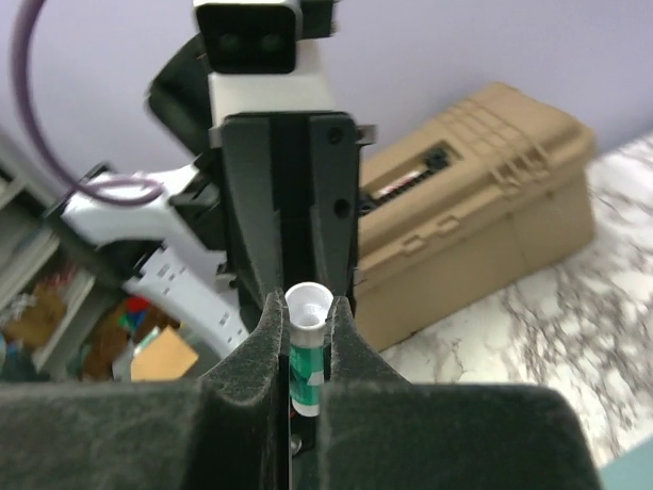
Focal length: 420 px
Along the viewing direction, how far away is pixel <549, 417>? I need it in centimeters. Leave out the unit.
3.1
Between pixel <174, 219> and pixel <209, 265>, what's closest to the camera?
pixel <174, 219>
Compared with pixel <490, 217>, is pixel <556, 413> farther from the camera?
No.
